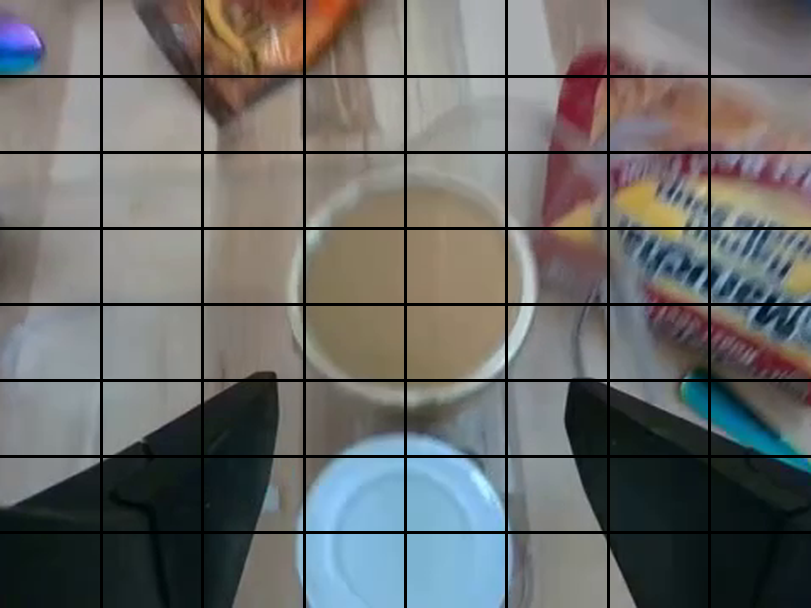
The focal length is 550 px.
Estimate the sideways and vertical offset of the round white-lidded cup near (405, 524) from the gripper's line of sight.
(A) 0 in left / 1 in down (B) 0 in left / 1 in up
A
